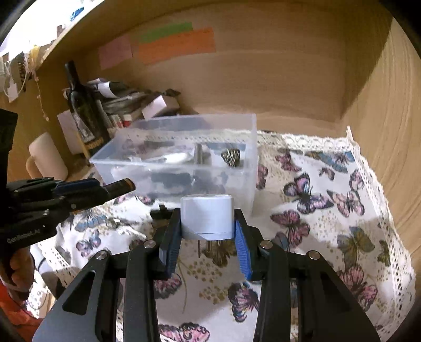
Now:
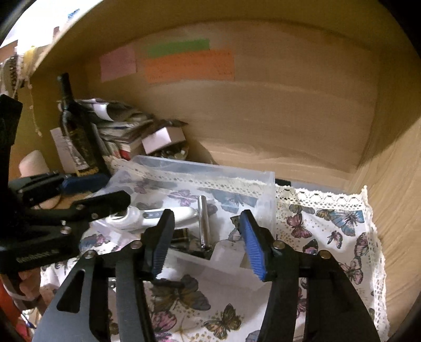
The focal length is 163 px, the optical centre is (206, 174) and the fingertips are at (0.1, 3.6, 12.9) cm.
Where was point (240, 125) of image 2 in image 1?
[225, 87]
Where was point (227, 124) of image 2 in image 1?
[214, 89]
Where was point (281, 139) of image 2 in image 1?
[263, 95]
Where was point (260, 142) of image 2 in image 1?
[244, 101]
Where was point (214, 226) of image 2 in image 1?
[208, 166]
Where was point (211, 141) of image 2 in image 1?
[202, 105]
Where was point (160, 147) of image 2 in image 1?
[158, 113]
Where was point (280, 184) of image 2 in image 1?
[267, 132]
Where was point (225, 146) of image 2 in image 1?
[214, 108]
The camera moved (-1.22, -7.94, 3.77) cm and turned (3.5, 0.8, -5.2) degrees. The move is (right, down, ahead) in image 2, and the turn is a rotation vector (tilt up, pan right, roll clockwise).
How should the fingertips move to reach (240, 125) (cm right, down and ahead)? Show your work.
Same point in image 1: (225, 87)
Lens distortion: too large to triangulate
Depth by eye ≈ 32.6 cm
Right of the camera ≈ 7.2 cm
Down from the camera ≈ -10.4 cm
From the fingertips = (right, down, depth) − fingertips = (7.2, -10.4, 32.6) − (0.1, 3.6, 12.9) = (7.1, -14.0, 19.7) cm
Would the fingertips close on that exact spot? no
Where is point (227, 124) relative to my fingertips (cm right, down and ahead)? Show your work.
Same point in image 1: (214, 89)
Lens distortion: too large to triangulate
Depth by eye ≈ 33.6 cm
Right of the camera ≈ 4.5 cm
Down from the camera ≈ -10.7 cm
From the fingertips = (right, down, depth) − fingertips = (4.5, -10.7, 33.6) − (0.1, 3.6, 12.9) = (4.4, -14.3, 20.7) cm
Would the fingertips close on that exact spot? no
